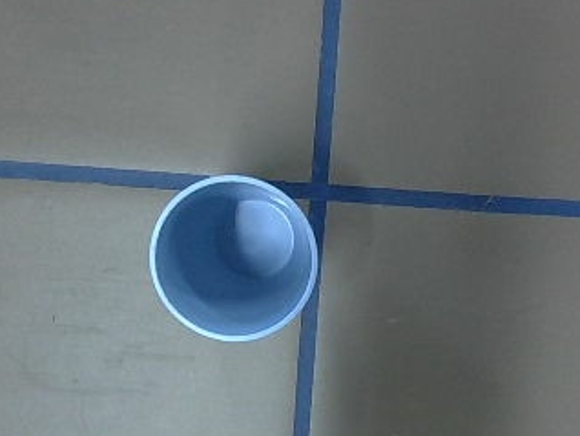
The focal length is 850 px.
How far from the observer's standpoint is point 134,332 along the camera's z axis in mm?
507

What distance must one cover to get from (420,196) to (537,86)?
0.301ft

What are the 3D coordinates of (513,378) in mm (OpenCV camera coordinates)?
(135, 97, 500)

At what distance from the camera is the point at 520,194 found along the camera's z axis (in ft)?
1.617

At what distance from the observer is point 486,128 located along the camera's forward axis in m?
0.491

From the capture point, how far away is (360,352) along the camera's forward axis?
1.649ft

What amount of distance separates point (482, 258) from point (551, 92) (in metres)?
0.104

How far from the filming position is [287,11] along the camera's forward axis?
0.491 meters

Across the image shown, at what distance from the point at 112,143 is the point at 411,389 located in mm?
228

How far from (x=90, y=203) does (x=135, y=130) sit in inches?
1.98

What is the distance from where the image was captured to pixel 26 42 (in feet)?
1.632

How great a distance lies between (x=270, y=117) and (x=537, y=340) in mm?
206

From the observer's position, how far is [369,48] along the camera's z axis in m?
0.491

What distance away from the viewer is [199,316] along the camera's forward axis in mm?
415

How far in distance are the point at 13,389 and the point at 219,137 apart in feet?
0.638

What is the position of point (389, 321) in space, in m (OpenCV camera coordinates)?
(0.059, 0.062, 0.501)

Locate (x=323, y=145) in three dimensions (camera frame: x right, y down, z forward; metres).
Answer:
(0.020, -0.042, 0.495)

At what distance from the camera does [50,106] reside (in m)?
0.499
